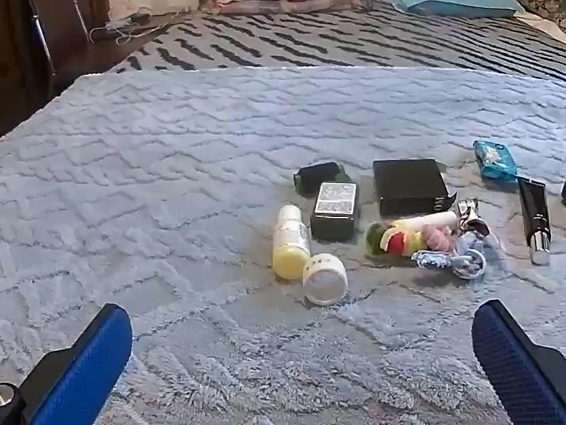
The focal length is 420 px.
For someone facing the camera, would it be right to tell them the white-and-yellow bottle @ (289,242) is on their left compared to the black tube?
no
Tap the black tube on its left side, camera view. Does the black tube end up farther or closer, relative to the white-and-yellow bottle @ (289,242)?
farther
Would the black box @ (410,186) be cut away before the middle if you cropped the photo bit by bit from its right side?
yes
